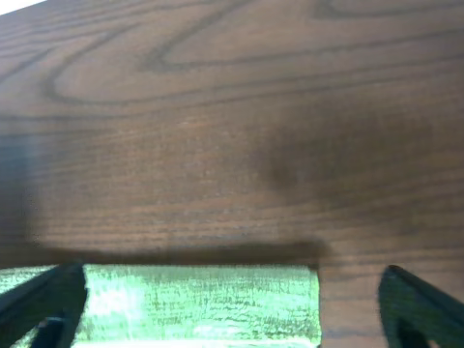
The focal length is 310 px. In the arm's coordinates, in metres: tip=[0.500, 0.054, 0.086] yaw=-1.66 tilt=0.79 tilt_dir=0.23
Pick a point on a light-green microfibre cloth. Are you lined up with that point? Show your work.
Light-green microfibre cloth: pixel (231, 304)
Where the gripper would land if lowered vertically: (275, 281)
Offset right in the image ≈ -0.024 m
Offset up in the image ≈ -0.012 m
Image right, in the arm's axes = (cos(yaw), sin(yaw)) = (cos(-1.66), sin(-1.66)) = (-0.089, -0.996)
Image up, in the arm's axes = (-sin(yaw), cos(yaw)) = (0.996, -0.089)
Move = offset right × image right + offset up × image up = -0.024 × (-0.089, -0.996) + (-0.012) × (0.996, -0.089) = (-0.010, 0.025) m
New position = tip + move = (0.500, 0.054) + (-0.010, 0.025) = (0.490, 0.079) m
Distance to move = √((-0.010)² + 0.025²) = 0.027 m
Lined up (within 0.02 m)? 0.027 ≥ 0.02, so no
